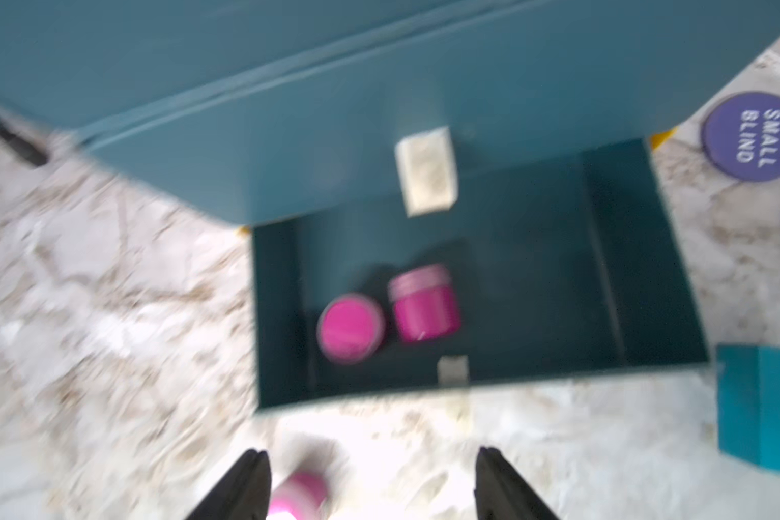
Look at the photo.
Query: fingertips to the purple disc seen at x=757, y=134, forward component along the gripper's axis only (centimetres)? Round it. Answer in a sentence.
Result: Counting only the direction the gripper points, the purple disc seen at x=757, y=134 is ahead of the jaw tips by 14 cm.
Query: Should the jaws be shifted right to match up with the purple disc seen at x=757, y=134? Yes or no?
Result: yes
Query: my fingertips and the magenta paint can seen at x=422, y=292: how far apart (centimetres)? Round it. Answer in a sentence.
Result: The magenta paint can seen at x=422, y=292 is located 10 cm from the end effector's fingertips.
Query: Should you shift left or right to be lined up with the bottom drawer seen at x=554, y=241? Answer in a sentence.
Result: The side of the gripper that the bottom drawer seen at x=554, y=241 is on is the right.
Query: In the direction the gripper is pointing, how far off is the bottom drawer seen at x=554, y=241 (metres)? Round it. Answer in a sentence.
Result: The approach-axis offset between the TCP and the bottom drawer seen at x=554, y=241 is 0.12 m.
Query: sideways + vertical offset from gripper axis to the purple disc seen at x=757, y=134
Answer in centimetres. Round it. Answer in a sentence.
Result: To center the purple disc seen at x=757, y=134 on the tool axis, the gripper moves 21 cm to the right and 7 cm up.
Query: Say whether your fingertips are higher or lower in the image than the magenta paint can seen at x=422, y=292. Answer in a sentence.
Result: In the image, the fingertips appear lower than the magenta paint can seen at x=422, y=292.
